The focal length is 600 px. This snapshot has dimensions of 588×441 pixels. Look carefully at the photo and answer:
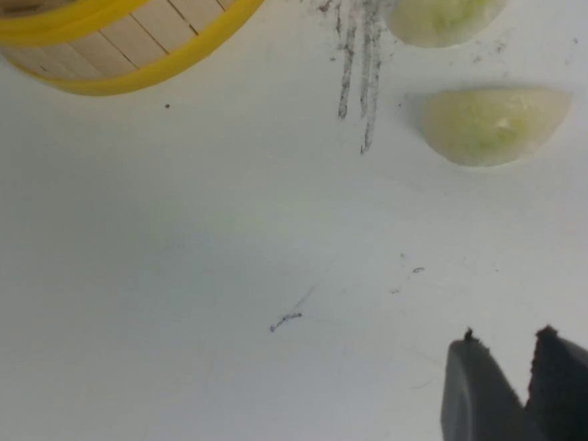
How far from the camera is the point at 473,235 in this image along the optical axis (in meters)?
0.24

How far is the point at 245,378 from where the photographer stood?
0.26 meters

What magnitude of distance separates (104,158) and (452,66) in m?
0.18

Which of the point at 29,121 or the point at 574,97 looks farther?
the point at 29,121

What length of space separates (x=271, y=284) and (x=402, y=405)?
74mm

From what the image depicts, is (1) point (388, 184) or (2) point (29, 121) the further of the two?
(2) point (29, 121)

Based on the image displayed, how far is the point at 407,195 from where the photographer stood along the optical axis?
25.7cm

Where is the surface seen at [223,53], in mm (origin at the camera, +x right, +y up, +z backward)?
(-35, 84, -305)

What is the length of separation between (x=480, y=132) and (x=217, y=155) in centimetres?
12.1

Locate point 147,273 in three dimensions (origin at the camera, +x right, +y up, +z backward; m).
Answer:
(-0.071, -0.026, -0.289)

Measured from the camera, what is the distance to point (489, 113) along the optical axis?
23.4 cm

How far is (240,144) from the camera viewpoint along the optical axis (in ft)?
0.95

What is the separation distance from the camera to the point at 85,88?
316 millimetres

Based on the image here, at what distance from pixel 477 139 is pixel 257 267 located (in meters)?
0.11

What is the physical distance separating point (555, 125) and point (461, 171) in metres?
0.04

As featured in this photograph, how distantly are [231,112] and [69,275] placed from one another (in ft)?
0.38

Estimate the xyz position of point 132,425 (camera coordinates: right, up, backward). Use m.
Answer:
(-0.074, -0.094, -0.273)

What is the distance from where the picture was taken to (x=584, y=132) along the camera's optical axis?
0.24 m

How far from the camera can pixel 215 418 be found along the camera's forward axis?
10.25 inches

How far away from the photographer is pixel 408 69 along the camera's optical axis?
0.27 meters

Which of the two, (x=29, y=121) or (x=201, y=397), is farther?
(x=29, y=121)
